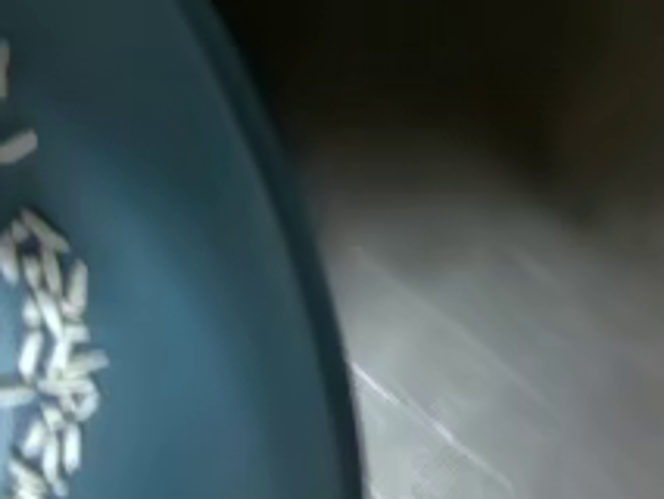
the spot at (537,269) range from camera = 5.1 inches
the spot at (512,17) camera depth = 4.7 inches
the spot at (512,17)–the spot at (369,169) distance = 1.0 inches
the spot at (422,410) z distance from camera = 5.4 inches
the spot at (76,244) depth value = 4.9 inches
